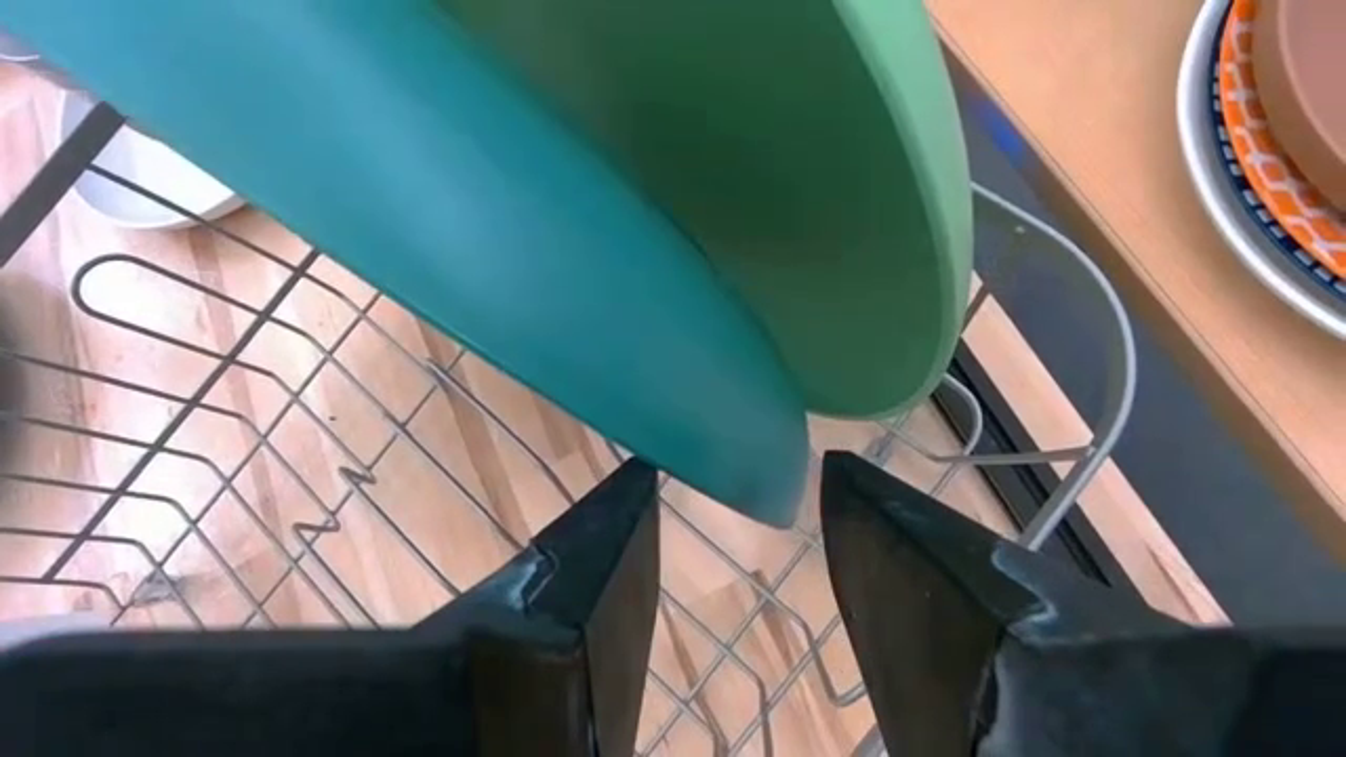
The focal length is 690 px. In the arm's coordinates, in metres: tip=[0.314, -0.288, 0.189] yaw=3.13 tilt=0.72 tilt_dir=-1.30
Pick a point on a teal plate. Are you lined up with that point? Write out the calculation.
Teal plate: pixel (333, 101)
Going straight down, the gripper lands at: (808, 569)
Error right in the image ≈ -0.036 m
Error up in the image ≈ 0.036 m
Image right, in the arm's axes = (cos(yaw), sin(yaw)) = (cos(3.13), sin(3.13)) = (-1.000, 0.012)
Image up, in the arm's axes = (-sin(yaw), cos(yaw)) = (-0.012, -1.000)
Move = error right × image right + error up × image up = -0.036 × (-1.000, 0.012) + 0.036 × (-0.012, -1.000) = (0.036, -0.036) m
Target = tip + move = (0.314, -0.288) + (0.036, -0.036) = (0.350, -0.324) m
Distance to move = √(0.036² + (-0.036)²) = 0.051 m
Lined up (within 0.02 m)? 0.051 ≥ 0.02, so no
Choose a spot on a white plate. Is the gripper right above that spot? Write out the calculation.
White plate: pixel (1273, 270)
Going straight down, the gripper lands at: (808, 569)
Error right in the image ≈ 0.179 m
Error up in the image ≈ 0.103 m
Image right, in the arm's axes = (cos(yaw), sin(yaw)) = (cos(3.13), sin(3.13)) = (-1.000, 0.012)
Image up, in the arm's axes = (-sin(yaw), cos(yaw)) = (-0.012, -1.000)
Move = error right × image right + error up × image up = 0.179 × (-1.000, 0.012) + 0.103 × (-0.012, -1.000) = (-0.180, -0.101) m
Target = tip + move = (0.314, -0.288) + (-0.180, -0.101) = (0.134, -0.389) m
Distance to move = √((-0.180)² + (-0.101)²) = 0.206 m
Lined up (within 0.02 m)? 0.206 ≥ 0.02, so no
